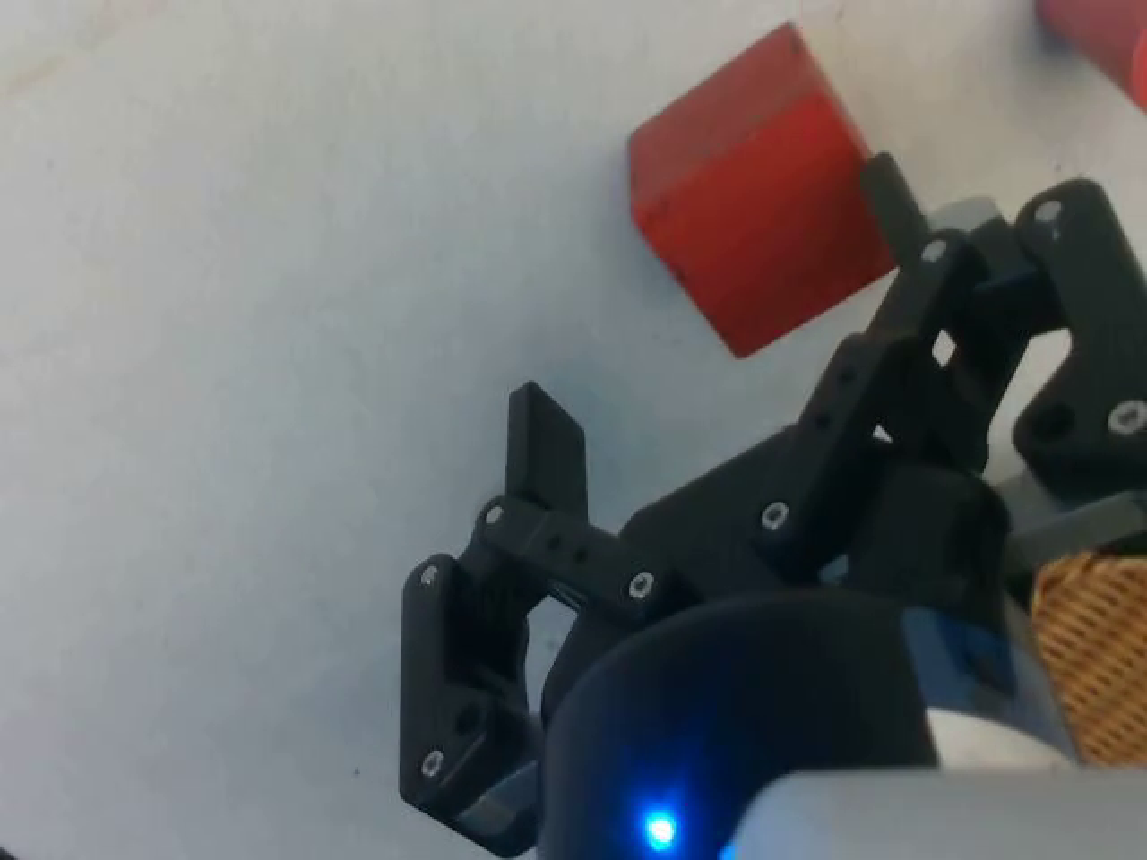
Determine the physical width of the cube near (760, 189). [inches] Answer: 1.9 in
Report the depth value at the cube near (760, 189). [inches] Answer: 9.2 in
distance camera the cylinder near (1097, 33)
[inches] Answer: 9.0 in
